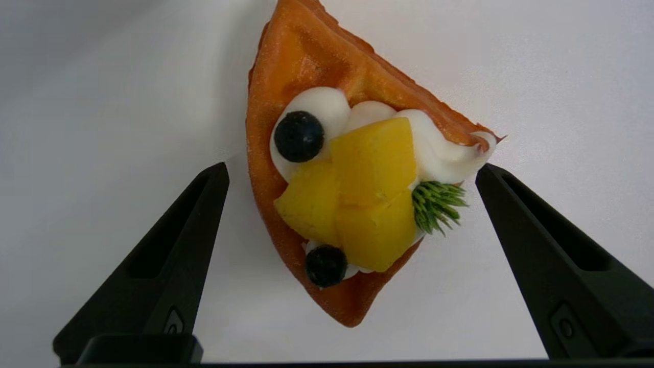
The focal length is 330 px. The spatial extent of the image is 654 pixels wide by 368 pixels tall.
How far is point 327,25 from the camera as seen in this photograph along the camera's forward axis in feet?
0.324

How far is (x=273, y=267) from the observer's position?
15.0 cm

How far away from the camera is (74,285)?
0.497ft

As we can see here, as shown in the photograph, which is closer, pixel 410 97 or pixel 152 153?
pixel 410 97

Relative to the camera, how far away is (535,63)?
128 millimetres

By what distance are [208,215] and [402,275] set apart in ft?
0.302

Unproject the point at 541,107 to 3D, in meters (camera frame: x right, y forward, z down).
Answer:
(0.085, 0.132, -0.033)

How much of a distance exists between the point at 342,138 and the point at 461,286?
0.350 feet

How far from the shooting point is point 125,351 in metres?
0.056

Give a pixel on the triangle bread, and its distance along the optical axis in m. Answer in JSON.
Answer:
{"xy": [352, 168], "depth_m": 0.085}

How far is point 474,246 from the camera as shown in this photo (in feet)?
0.484

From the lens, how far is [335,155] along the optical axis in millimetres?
87

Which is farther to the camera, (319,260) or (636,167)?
(636,167)

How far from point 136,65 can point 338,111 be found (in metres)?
0.091

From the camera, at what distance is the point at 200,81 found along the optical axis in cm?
13.0

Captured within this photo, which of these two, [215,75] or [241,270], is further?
[241,270]

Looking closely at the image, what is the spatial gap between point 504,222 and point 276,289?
0.101 m

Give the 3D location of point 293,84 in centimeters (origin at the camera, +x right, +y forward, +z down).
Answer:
(-1.2, 10.1, -3.2)
